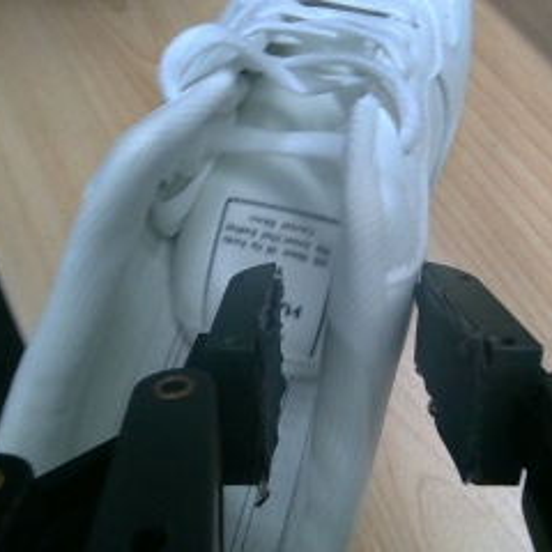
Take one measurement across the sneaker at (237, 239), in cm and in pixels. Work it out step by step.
True size ≈ 6.7 cm
Endpoints: (85, 193), (410, 293)
Size in pixels = √((410 − 85)² + (293 − 193)²) = 340 px
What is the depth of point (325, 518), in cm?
11.2
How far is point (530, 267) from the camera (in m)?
0.197
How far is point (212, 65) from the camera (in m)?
0.098
